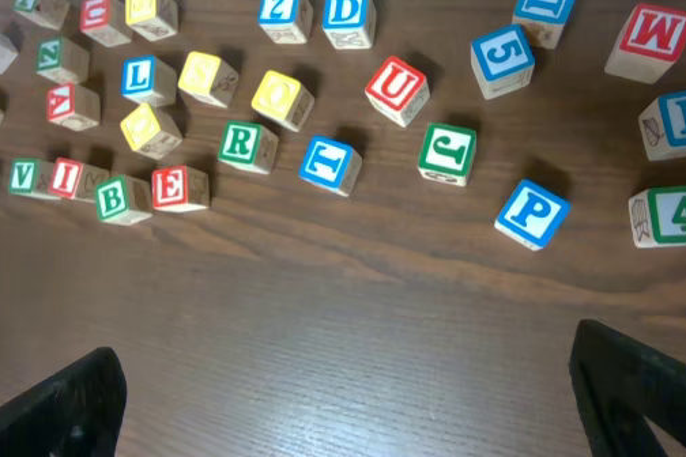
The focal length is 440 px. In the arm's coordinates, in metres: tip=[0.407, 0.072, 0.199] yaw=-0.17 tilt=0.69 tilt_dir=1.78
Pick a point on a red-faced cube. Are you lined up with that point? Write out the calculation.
Red-faced cube: pixel (398, 91)
Where the gripper would land if lowered straight down: (423, 325)
Gap right in the image: about -0.008 m
Gap up in the image: about 0.148 m
Image right, in the arm's axes = (cos(yaw), sin(yaw)) = (cos(-0.17), sin(-0.17)) = (0.986, -0.169)
Image up, in the arm's axes = (-sin(yaw), cos(yaw)) = (0.169, 0.986)
Move = gap right * image right + gap up * image up = -0.008 * (0.986, -0.169) + 0.148 * (0.169, 0.986) = (0.017, 0.147) m
New position = tip + move = (0.407, 0.072) + (0.017, 0.147) = (0.424, 0.219) m
Length of the move = sqrt(0.017^2 + 0.147^2) = 0.148 m
Lined up (within 0.02 m)? 0.148 >= 0.02, so no
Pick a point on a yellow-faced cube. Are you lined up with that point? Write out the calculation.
Yellow-faced cube: pixel (283, 101)
Where the gripper would land if lowered straight down: (423, 325)
Gap right in the image: about -0.088 m
Gap up in the image: about 0.151 m
Image right, in the arm's axes = (cos(yaw), sin(yaw)) = (cos(-0.17), sin(-0.17)) = (0.986, -0.169)
Image up, in the arm's axes = (-sin(yaw), cos(yaw)) = (0.169, 0.986)
Move = gap right * image right + gap up * image up = -0.088 * (0.986, -0.169) + 0.151 * (0.169, 0.986) = (-0.061, 0.164) m
New position = tip + move = (0.407, 0.072) + (-0.061, 0.164) = (0.346, 0.236) m
Length of the move = sqrt((-0.061)^2 + 0.164^2) = 0.175 m
Lined up (within 0.02 m)? 0.175 >= 0.02, so no
